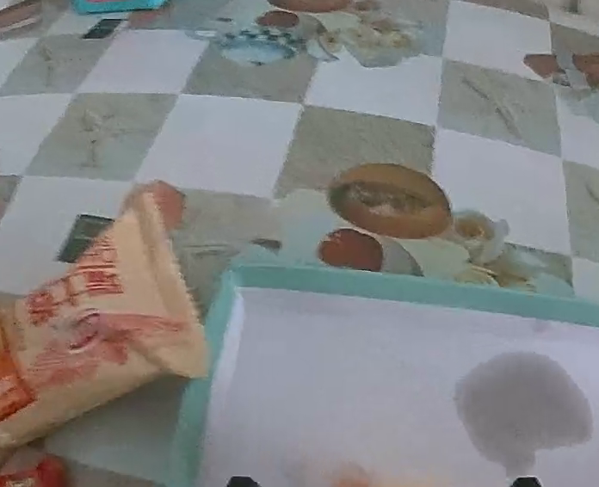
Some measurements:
In this image, which is closer: the table at (228, 132) or the large snack bag at (81, 323)?
Answer: The large snack bag.
Find the distance between the surface at (69, 6) and the camera.
Answer: About 33.9 cm.
The surface at (50, 151): more than 20 cm from the lens or not? Return a boolean.
Answer: True
What depth would a depth sensor at the camera report for the surface at (86, 266)?
Answer: About 16.1 cm.
